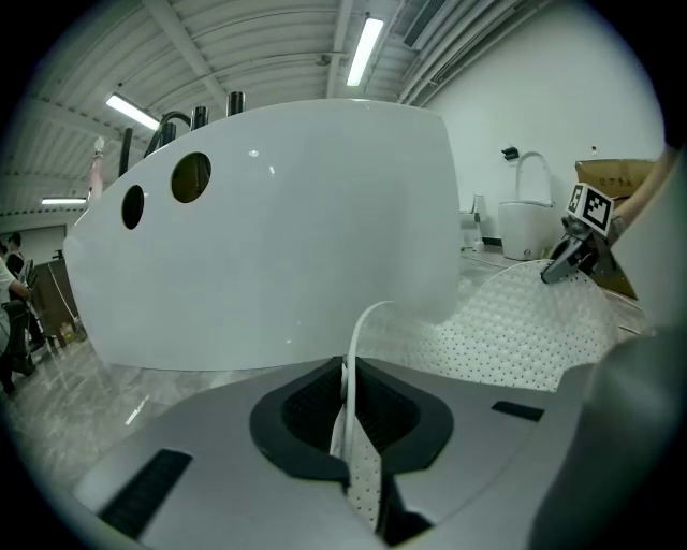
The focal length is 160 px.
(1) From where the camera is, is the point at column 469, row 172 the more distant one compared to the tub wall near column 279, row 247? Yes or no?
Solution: Yes
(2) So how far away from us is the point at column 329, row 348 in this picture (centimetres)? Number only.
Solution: 35.4
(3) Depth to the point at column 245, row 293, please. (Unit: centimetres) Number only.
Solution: 29.5
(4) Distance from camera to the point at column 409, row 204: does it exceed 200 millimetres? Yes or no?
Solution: Yes
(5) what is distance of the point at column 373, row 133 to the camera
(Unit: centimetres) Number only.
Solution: 26.2
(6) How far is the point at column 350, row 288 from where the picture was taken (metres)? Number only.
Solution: 0.328
